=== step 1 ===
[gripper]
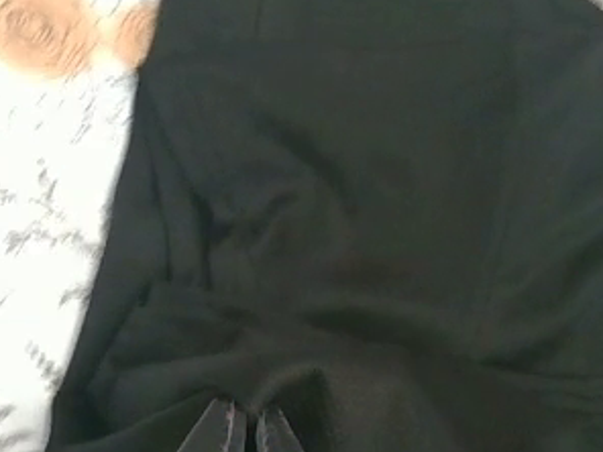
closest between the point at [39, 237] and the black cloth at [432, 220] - the point at [39, 237]
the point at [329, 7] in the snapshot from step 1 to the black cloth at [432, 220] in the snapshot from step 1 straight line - 3.6 inches
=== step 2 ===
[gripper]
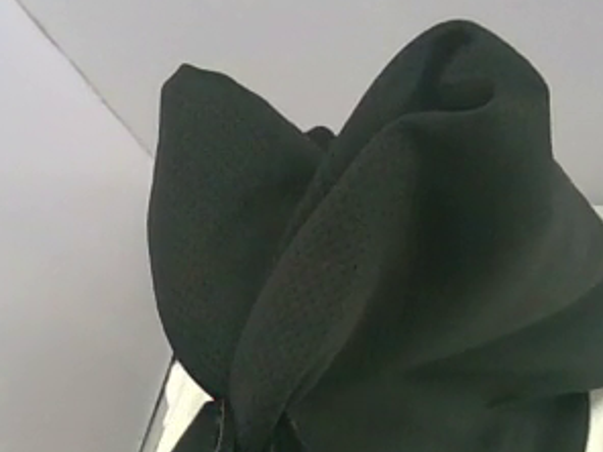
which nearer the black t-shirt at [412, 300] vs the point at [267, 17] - the black t-shirt at [412, 300]
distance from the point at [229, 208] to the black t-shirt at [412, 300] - 1.6 inches
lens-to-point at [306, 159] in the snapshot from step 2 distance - 5.9 inches
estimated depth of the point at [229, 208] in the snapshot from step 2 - 5.6 inches
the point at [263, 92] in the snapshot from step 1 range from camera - 11.6 inches
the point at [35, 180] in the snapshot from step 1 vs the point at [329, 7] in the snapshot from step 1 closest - the point at [35, 180] in the snapshot from step 1
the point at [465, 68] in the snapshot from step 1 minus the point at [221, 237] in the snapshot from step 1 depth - 2.0 inches
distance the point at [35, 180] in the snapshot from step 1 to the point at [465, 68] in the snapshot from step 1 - 6.8 inches
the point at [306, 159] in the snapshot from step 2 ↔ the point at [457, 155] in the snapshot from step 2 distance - 1.1 inches
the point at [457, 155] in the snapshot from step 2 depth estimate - 6.0 inches
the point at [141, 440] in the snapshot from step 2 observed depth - 21.0 inches
